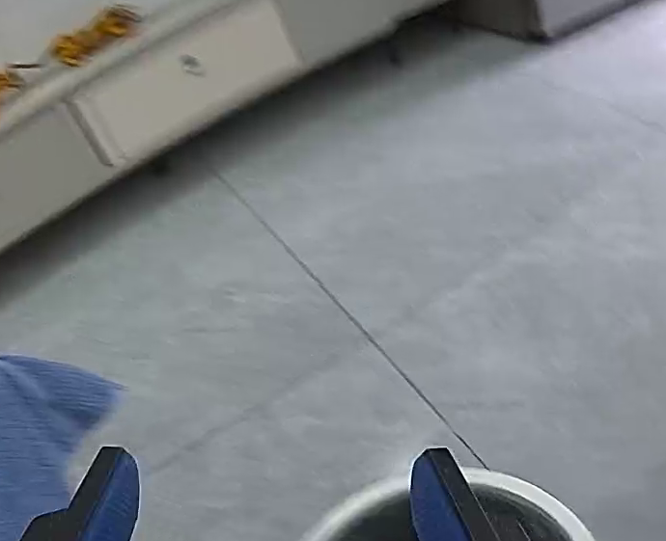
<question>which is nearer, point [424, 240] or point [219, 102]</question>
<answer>point [424, 240]</answer>
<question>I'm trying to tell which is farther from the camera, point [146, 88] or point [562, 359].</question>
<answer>point [146, 88]</answer>
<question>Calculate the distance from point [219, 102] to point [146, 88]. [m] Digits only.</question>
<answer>0.21</answer>
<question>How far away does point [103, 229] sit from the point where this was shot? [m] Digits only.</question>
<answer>1.55</answer>
